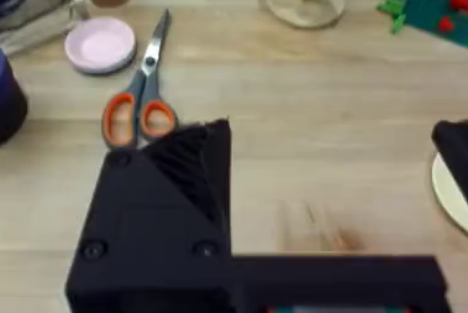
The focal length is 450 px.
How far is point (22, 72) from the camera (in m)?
0.514
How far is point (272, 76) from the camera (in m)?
0.518
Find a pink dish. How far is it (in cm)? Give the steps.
Pixel: (100, 43)
Edges: (64, 46), (135, 46)
Size in the image = 135 − 64 = 71 px
True size ≈ 8.1 cm
Distance from the camera = focal length × true size / size in the image = 450 × 8.1 / 71 = 51.3 cm
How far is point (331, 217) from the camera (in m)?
0.418
